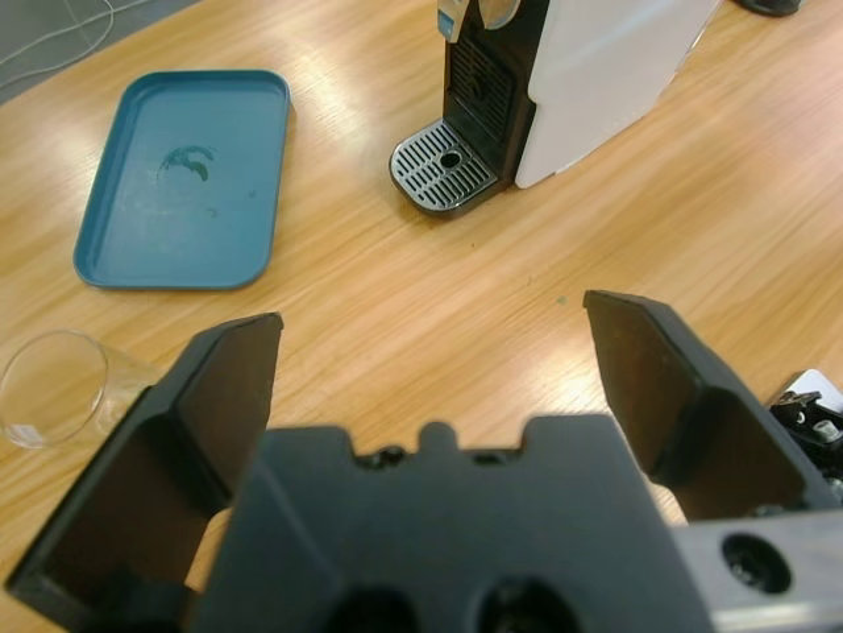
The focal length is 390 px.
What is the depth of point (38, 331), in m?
0.33
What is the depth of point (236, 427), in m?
0.09
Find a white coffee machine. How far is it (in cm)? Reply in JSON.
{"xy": [548, 78], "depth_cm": 25.1}
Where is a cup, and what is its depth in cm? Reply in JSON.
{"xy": [69, 388], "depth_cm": 31.4}
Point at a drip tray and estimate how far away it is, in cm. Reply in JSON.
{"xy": [435, 165], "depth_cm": 34.9}
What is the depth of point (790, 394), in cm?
30.5
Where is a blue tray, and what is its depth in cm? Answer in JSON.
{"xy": [179, 216], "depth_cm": 35.7}
